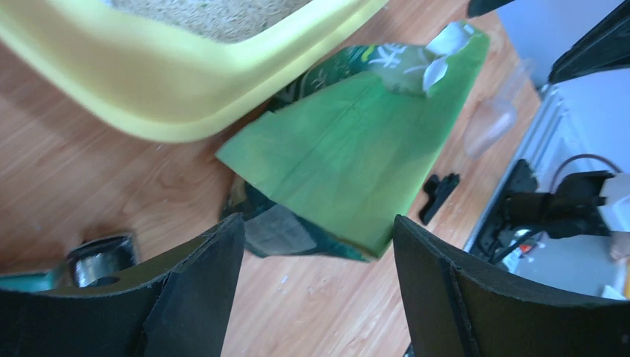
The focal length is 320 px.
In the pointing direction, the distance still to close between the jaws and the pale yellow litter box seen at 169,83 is 6.9 cm.
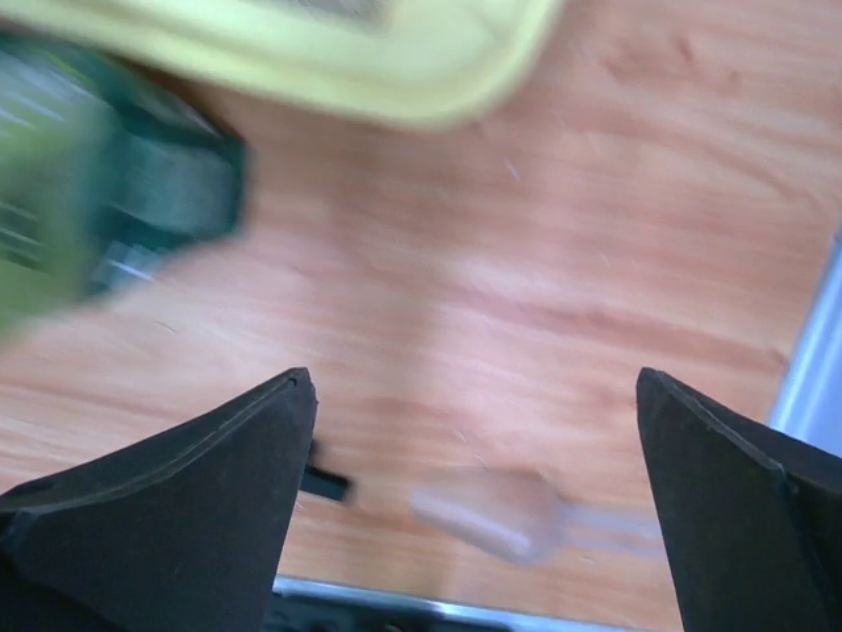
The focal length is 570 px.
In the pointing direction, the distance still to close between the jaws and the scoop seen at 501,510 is 7.5 cm.
